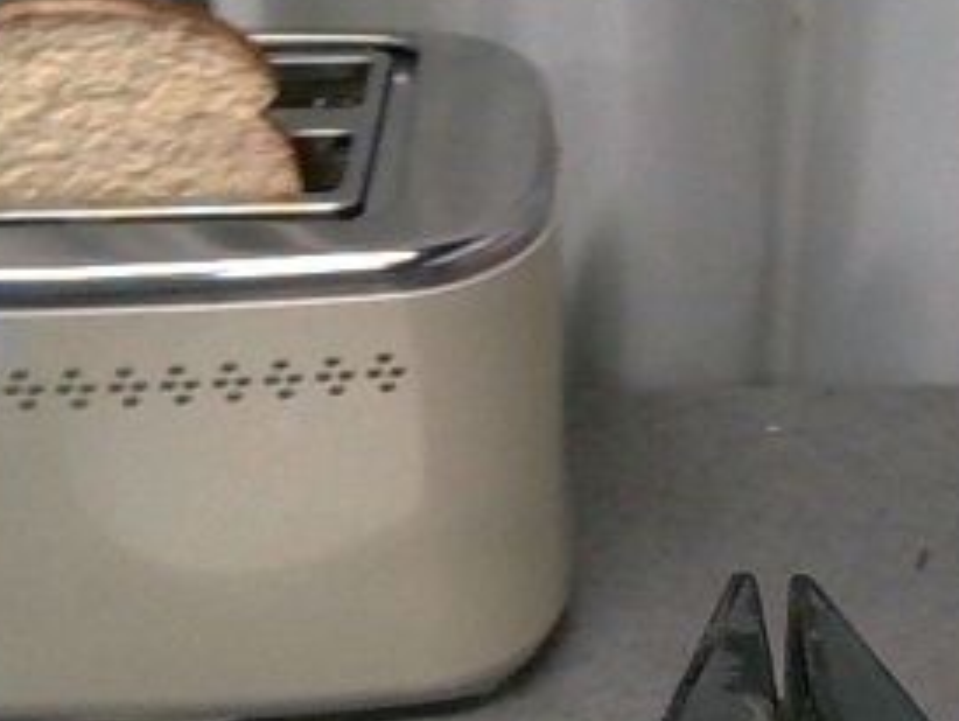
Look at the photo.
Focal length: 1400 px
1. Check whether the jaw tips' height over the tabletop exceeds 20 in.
no
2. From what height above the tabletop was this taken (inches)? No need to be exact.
14 in
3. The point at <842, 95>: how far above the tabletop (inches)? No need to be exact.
5 in
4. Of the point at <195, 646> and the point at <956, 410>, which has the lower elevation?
the point at <956, 410>
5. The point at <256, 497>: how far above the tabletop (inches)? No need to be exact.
4 in
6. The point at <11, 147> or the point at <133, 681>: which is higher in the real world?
the point at <11, 147>
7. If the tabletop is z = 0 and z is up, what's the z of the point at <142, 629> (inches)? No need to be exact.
2 in
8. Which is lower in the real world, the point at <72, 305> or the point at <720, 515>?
the point at <720, 515>
